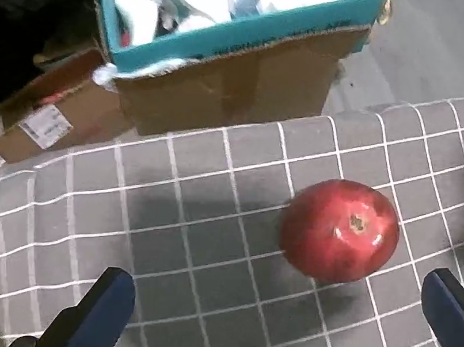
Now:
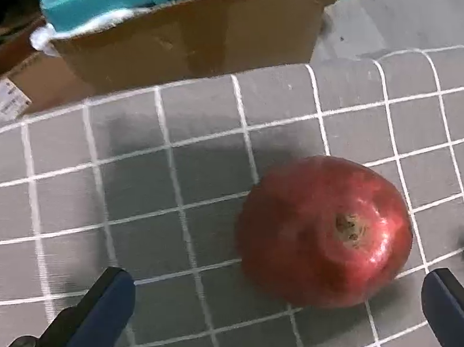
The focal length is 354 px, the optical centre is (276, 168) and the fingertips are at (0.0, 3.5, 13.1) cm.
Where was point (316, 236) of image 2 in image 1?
[337, 227]
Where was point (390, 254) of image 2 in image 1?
[383, 241]
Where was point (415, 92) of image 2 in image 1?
[406, 136]
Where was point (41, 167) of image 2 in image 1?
[130, 180]
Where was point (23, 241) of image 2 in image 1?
[115, 234]
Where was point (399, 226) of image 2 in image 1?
[390, 223]
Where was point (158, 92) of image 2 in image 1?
[225, 132]
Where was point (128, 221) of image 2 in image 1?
[200, 222]
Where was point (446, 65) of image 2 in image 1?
[431, 116]
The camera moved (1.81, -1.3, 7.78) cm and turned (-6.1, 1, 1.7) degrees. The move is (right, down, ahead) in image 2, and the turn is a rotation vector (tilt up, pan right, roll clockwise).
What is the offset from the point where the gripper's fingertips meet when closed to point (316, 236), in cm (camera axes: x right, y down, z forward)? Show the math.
Match in image 1: (337, 227)
Lens distortion: small
Corrected for the turn = (337, 227) rotated by (6.1, -1, -1.7) degrees = (331, 187)
Parallax in y = 187 - 236 = -49 px
Pixels from centre = 187 - 168 = 19 px
Depth = (focal length * move down - pixels from centre * move ahead) / parallax = (354 * (-1.3) - 19 * 7.78) / (-49) = (-460.2 - 147.82) / (-49) = -608.02 / (-49) = 12.4 cm
Right of the camera = (x - centre x) * depth / focal length = (316 - 276) * 12.4 / 354 = 1.4 cm
Down from the camera = (y - centre y) * depth / focal length = (236 - 168) * 12.4 / 354 = 2.4 cm
Offset = (right, down, depth) - fingertips = (1.4, 2.4, 12.4) - (0.0, 3.5, 13.1) = (1.4, -1.1, -0.7) cm
If I closed now, would that point be between the fingertips? maybe
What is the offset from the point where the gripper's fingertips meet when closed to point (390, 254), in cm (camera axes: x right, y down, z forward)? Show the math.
Match in image 1: (383, 241)
Lens distortion: small
Corrected for the turn = (383, 241) rotated by (6.1, -1, -1.7) degrees = (376, 199)
Parallax in y = 199 - 254 = -55 px
Pixels from centre = 199 - 168 = 31 px
Depth = (focal length * move down - pixels from centre * move ahead) / parallax = (354 * (-1.3) - 31 * 7.78) / (-55) = (-460.2 - 241.18) / (-55) = -701.38 / (-55) = 12.8 cm
Right of the camera ≈ 4.3 cm
Down from the camera ≈ 3.3 cm
Offset = (right, down, depth) - fingertips = (4.3, 3.3, 12.8) - (0.0, 3.5, 13.1) = (4.3, -0.2, -0.3) cm
If I closed now, would that point be between the fingertips? maybe
